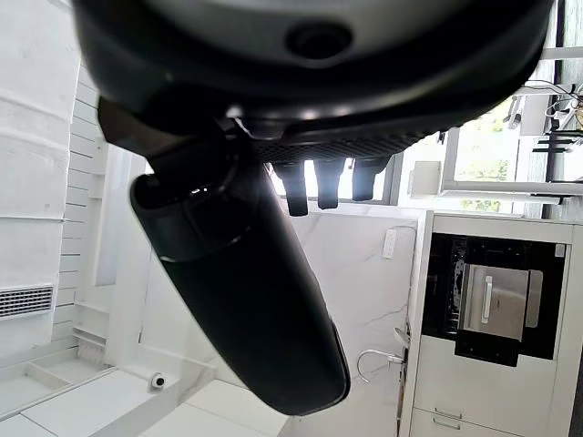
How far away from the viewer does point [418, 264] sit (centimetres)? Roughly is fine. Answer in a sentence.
From the lens, point [418, 264] is about 148 cm away.

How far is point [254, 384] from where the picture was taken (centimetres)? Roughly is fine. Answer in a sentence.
From the viewpoint of this photo, point [254, 384] is 9 cm away.

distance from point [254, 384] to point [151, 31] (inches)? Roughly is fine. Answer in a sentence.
From point [254, 384] to point [151, 31] it is 4 in.

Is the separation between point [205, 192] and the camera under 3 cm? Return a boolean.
false

